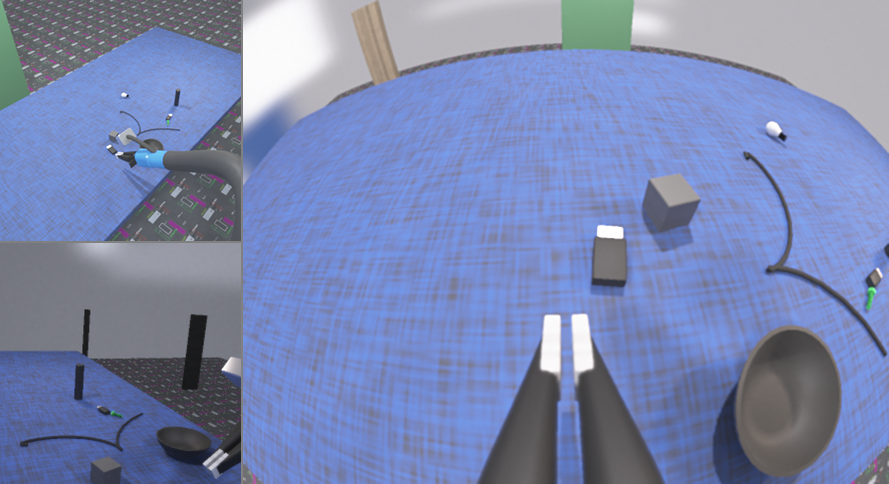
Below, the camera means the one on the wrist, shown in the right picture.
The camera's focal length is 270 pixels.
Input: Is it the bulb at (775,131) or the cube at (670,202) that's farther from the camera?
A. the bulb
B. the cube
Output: A.
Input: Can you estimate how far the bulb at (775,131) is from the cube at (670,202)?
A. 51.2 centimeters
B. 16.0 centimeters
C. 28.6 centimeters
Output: C.
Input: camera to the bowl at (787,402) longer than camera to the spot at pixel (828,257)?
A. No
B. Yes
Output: A.
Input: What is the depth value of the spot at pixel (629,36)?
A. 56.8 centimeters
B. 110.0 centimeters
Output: B.
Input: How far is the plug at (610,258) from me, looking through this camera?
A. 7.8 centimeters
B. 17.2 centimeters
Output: B.
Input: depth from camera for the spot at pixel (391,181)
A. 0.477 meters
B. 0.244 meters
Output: B.
